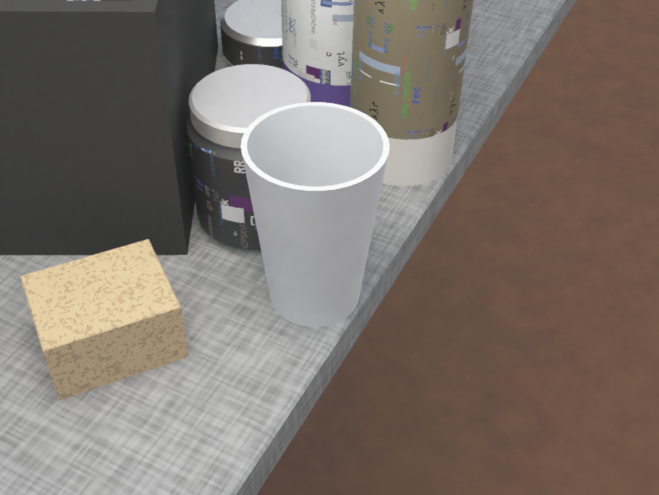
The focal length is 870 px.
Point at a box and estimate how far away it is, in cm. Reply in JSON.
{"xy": [105, 318], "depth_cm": 46.0}
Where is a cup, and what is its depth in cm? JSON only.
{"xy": [315, 219], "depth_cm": 44.5}
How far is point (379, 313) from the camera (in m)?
1.75
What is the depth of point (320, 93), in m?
0.64
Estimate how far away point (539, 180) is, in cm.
207.7
